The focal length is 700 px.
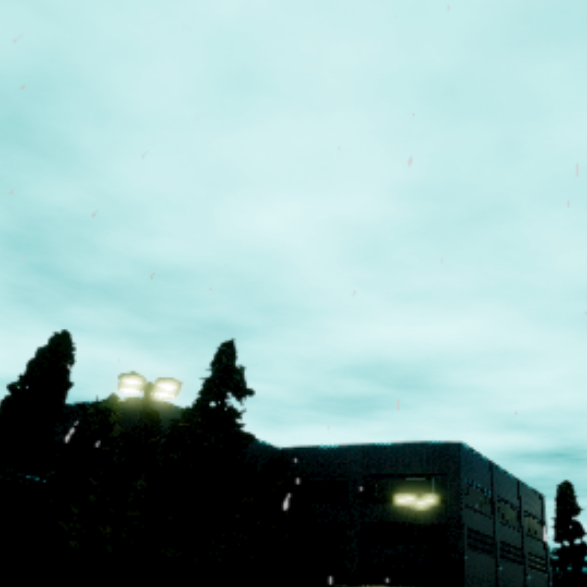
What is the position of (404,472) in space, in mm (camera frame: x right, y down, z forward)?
(8759, 13271, 56229)

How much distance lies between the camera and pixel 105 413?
44.5 m

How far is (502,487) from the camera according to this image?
207 ft

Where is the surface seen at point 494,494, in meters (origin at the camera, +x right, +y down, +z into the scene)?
(16.61, 15.95, 59.98)

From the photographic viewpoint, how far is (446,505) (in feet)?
176

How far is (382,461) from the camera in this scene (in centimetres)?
5749

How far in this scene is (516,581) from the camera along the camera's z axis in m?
62.1

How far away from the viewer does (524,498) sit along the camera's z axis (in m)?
68.3

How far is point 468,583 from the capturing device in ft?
172

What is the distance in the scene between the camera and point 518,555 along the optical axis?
63799 mm

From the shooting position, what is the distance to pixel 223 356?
3564 centimetres
